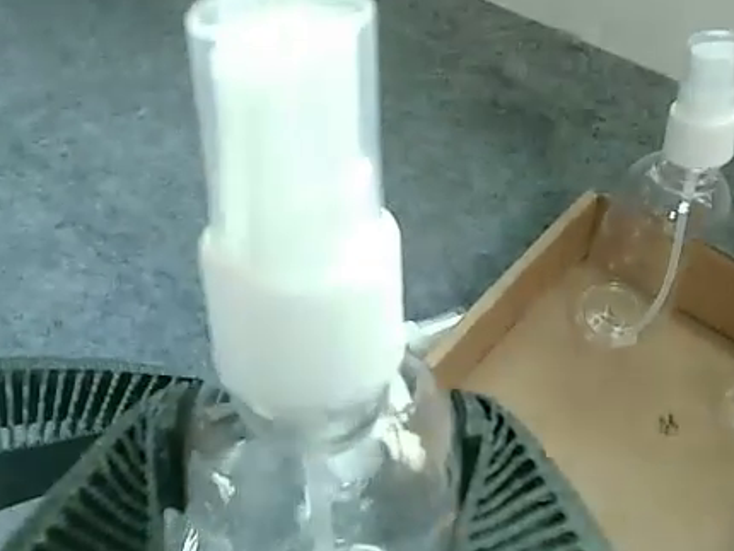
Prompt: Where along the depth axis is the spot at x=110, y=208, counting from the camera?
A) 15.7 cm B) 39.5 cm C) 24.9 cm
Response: B

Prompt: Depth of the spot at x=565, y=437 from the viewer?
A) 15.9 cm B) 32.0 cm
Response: B

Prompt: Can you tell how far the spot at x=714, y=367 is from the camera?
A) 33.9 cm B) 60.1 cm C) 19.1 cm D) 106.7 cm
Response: A

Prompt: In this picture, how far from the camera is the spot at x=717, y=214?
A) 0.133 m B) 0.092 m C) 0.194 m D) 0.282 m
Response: D

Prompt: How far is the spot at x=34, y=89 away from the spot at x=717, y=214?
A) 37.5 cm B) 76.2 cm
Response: A

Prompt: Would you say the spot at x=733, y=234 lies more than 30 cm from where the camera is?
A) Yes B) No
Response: A

